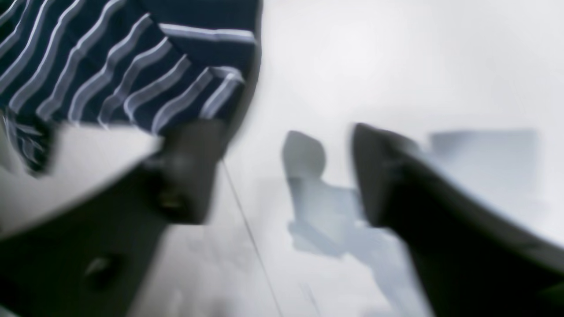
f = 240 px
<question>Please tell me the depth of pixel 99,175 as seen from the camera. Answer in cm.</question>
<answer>Approximately 30.7 cm.</answer>
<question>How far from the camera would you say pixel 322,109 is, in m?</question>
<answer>Approximately 0.159 m.</answer>
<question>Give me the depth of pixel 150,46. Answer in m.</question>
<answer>Approximately 0.214 m.</answer>
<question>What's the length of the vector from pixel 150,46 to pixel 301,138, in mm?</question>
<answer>Approximately 163 mm.</answer>
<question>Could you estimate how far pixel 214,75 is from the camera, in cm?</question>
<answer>Approximately 19.1 cm.</answer>
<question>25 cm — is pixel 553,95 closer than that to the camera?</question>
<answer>Yes.</answer>
